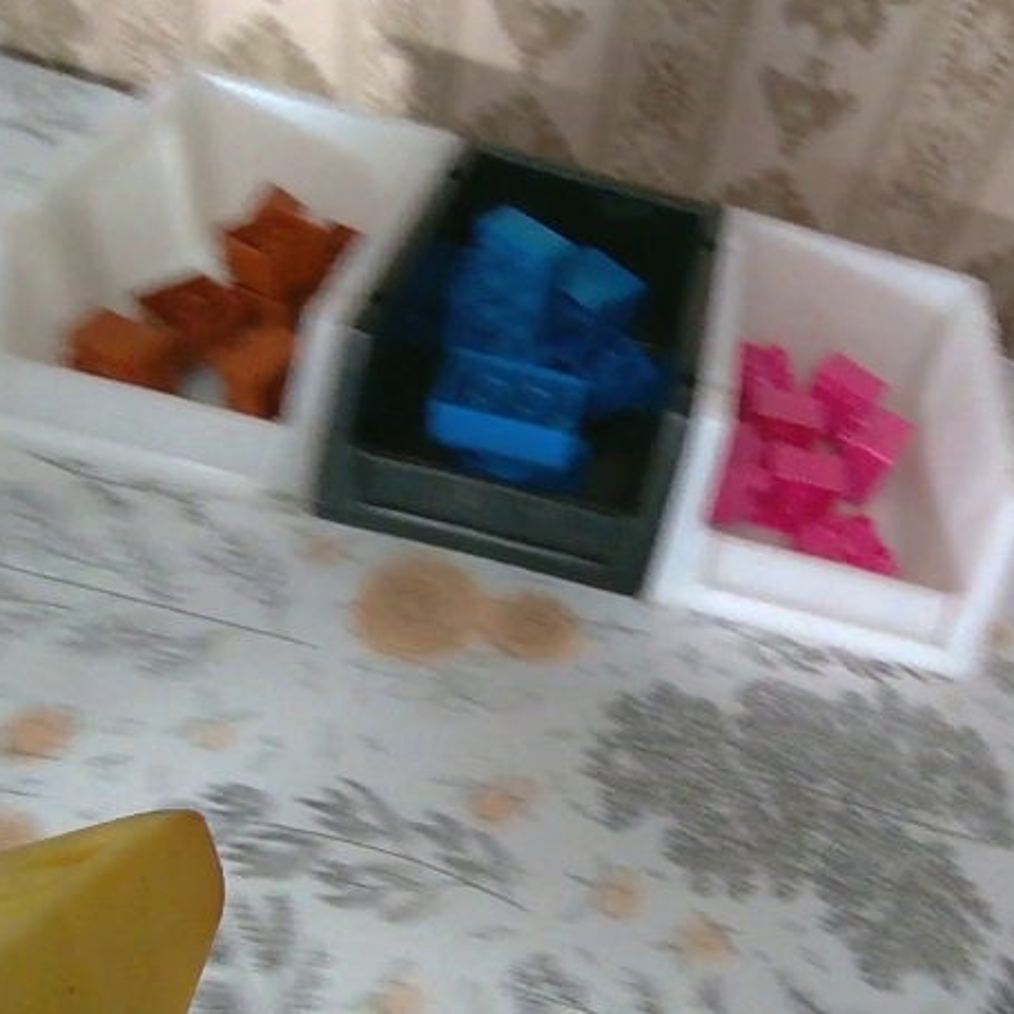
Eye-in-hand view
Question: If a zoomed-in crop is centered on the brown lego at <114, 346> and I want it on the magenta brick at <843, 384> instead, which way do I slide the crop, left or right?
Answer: right

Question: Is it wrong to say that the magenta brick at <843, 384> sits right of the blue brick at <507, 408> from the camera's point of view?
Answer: no

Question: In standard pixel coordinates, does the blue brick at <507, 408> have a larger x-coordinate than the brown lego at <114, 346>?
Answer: yes

